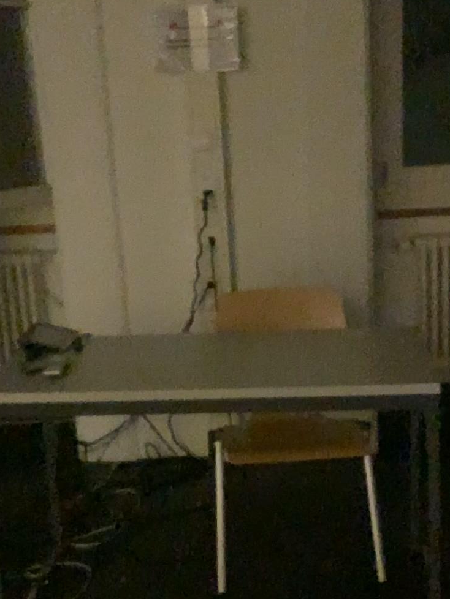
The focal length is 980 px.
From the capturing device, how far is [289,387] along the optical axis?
2.50 meters

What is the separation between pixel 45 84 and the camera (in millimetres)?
3696

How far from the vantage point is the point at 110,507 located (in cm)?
355

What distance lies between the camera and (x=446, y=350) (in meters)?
4.24

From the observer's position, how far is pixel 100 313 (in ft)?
12.6

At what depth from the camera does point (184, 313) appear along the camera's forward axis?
3.80m

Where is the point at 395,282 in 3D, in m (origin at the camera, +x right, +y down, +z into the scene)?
(0.74, -0.08, 4.27)

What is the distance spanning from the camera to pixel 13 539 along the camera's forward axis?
3.31 meters

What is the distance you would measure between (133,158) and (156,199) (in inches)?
7.0

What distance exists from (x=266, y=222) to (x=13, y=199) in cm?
119

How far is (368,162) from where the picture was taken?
3.70 meters

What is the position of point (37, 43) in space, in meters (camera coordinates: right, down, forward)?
(-0.69, -0.94, 3.68)

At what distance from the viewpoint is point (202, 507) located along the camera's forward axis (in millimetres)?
3511

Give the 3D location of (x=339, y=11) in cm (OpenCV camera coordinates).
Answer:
(41, -103, 357)
